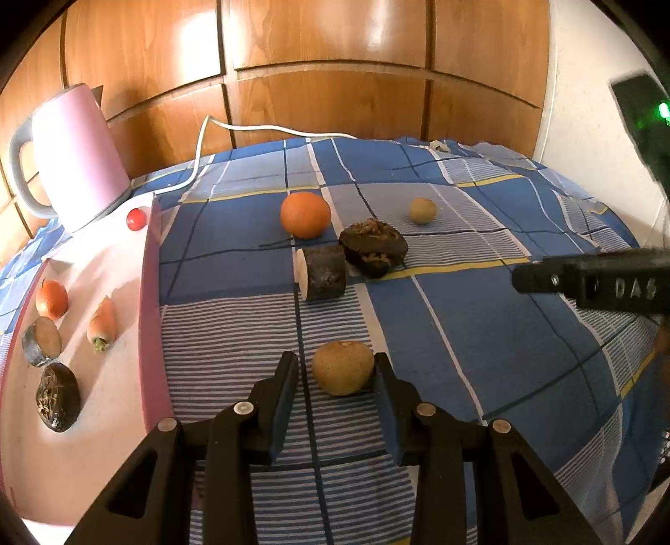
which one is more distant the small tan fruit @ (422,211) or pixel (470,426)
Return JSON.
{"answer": "small tan fruit @ (422,211)"}
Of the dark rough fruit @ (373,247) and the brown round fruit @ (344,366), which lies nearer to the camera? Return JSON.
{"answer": "brown round fruit"}
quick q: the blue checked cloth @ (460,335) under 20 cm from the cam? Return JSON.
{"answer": true}
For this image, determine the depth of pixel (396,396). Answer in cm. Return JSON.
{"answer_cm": 8.1}
